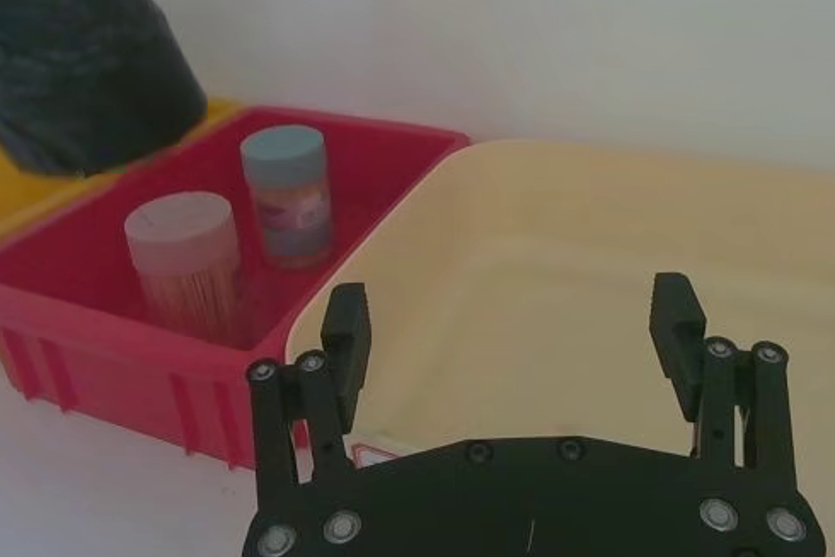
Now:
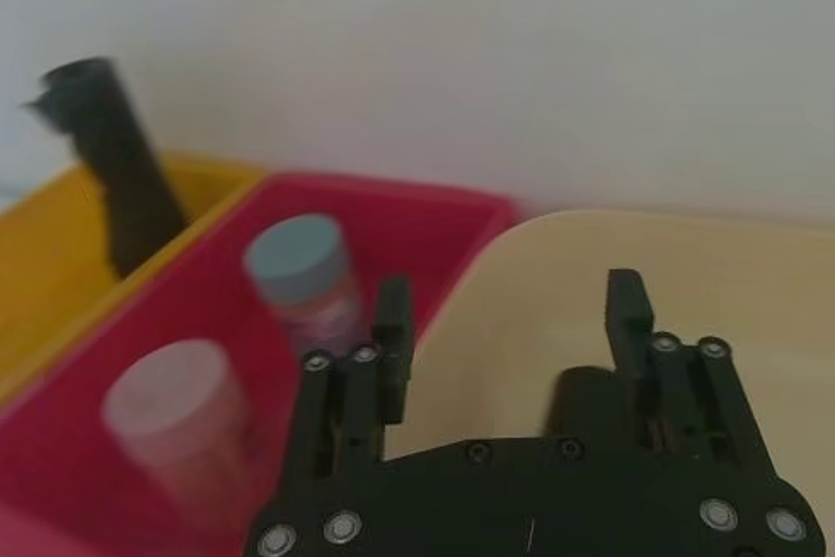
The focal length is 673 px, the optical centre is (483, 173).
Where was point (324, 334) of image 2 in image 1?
[302, 222]
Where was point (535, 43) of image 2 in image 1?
[505, 3]
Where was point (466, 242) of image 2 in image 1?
[422, 171]
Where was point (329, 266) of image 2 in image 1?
[313, 161]
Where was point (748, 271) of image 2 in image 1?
[652, 197]
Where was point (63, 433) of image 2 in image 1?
[57, 271]
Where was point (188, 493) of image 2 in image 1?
[181, 313]
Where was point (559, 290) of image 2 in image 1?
[500, 209]
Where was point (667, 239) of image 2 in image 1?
[591, 167]
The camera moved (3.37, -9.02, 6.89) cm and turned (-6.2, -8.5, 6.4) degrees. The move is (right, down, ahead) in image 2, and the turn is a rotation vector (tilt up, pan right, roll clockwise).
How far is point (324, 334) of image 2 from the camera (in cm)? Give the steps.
In image 1: (302, 222)
Lens distortion: small
Without the rotation = (302, 222) rotated by (6.2, 8.5, -6.4) degrees = (408, 163)
Shift in y = 163 - 334 = -171 px
Pixels from centre = 163 - 173 = -10 px
Depth = (focal length * move down - pixels from centre * move ahead) / shift = (673 * (-9.02) - (-10) * 6.89) / (-171) = (-6070.46 - (-68.9)) / (-171) = -6001.56 / (-171) = 35.1 cm
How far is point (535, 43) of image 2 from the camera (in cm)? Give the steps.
In image 1: (505, 3)
Lens distortion: small
Without the rotation = (505, 3) rotated by (6.2, 8.5, -6.4) degrees = (584, -87)
Shift in y = -87 - 43 = -130 px
Pixels from centre = -87 - 173 = -260 px
Depth = (focal length * move down - pixels from centre * move ahead) / shift = (673 * (-9.02) - (-260) * 6.89) / (-130) = (-6070.46 - (-1791.4)) / (-130) = -4279.06 / (-130) = 32.9 cm
